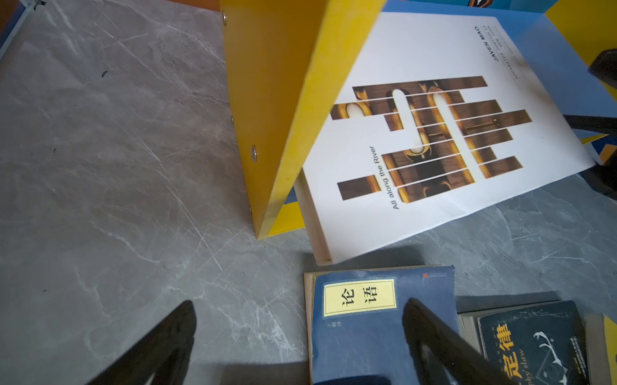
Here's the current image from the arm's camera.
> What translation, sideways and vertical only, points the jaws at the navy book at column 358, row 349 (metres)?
0.065 metres right, then 0.163 metres down.
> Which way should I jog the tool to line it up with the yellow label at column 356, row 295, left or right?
Right.
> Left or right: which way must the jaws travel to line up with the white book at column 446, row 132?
Right.
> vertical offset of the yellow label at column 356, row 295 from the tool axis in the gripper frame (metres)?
0.128 metres down.
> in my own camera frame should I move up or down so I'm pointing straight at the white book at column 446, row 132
Up.
